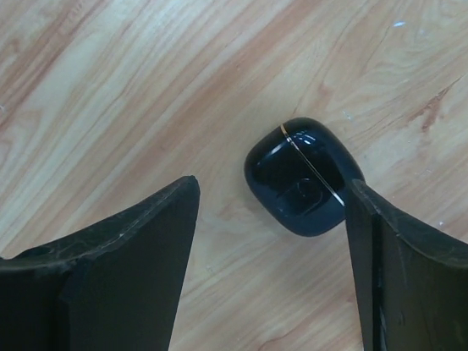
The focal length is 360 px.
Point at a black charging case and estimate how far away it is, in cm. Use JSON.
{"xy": [300, 167], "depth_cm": 15.4}
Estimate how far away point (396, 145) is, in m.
0.18
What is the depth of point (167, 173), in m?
0.17
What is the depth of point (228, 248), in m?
0.19
